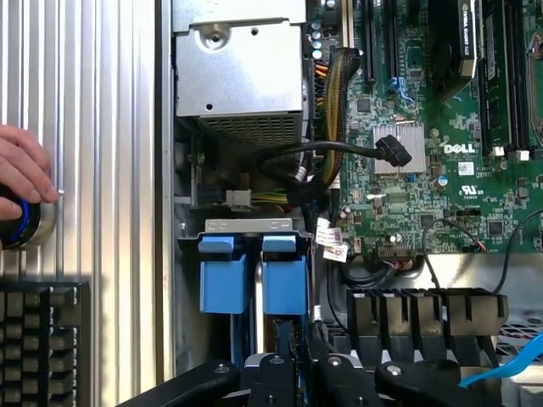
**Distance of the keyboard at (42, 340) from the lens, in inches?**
Approx. 11.9 inches

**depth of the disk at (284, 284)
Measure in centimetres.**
Approx. 16.7 centimetres

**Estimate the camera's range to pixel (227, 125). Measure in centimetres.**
Approx. 17.9 centimetres

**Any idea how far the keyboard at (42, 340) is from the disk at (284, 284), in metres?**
Approx. 0.269 metres

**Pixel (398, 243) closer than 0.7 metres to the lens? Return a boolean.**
True

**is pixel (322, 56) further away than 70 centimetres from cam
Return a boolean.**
False

